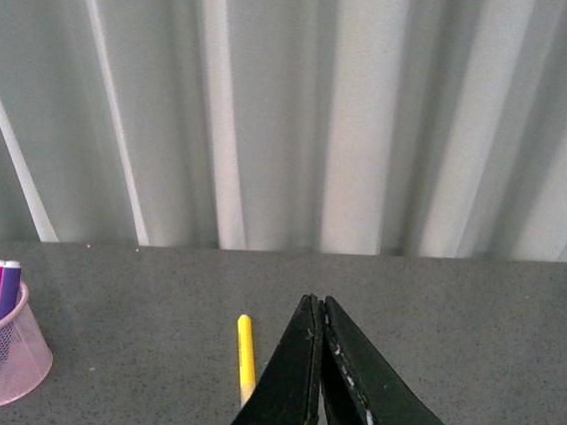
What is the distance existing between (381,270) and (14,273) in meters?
0.46

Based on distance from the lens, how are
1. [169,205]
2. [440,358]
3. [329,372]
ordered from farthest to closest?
1. [169,205]
2. [440,358]
3. [329,372]

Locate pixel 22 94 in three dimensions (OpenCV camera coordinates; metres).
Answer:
(-0.345, -0.156, 0.516)

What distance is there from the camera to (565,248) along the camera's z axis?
60.5cm

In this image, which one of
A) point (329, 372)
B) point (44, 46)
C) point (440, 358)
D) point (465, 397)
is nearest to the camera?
point (329, 372)

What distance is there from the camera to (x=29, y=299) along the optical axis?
51.8cm

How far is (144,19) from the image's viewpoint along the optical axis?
1.581ft

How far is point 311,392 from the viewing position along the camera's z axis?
0.07 m

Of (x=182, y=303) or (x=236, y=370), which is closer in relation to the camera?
(x=236, y=370)

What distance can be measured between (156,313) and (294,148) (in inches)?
11.72

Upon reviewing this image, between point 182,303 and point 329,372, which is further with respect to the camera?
point 182,303

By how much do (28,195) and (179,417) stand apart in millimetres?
417

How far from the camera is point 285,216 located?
633 millimetres

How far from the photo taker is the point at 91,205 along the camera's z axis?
2.112 ft

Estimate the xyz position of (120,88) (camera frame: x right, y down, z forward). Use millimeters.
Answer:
(-206, -157, 498)

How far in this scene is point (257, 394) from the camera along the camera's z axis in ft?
0.21

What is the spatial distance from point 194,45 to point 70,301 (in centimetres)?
37.6

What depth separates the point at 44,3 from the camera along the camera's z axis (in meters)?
0.49

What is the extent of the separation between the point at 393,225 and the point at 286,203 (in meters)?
0.18

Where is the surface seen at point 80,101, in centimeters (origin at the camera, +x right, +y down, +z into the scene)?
(-29.3, -16.1, 56.7)

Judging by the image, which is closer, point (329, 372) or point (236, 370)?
point (329, 372)

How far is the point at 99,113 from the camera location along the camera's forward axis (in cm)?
58.4

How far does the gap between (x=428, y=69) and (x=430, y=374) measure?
37.7cm
